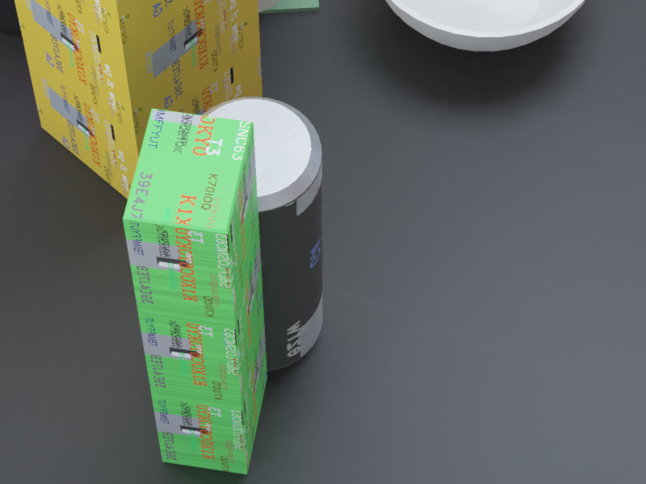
The box at (x=199, y=285) — depth? Answer in centimetres. Format: JSON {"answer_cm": 69.5}
In three-dimensional space, how far apart are the box at (x=199, y=285) and the point at (x=163, y=306)? Answer in centimetres. Format: JSON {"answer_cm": 2.3}
What's the depth of the point at (x=85, y=117) in this frame? Answer in centimetres. Format: JSON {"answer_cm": 86.6}
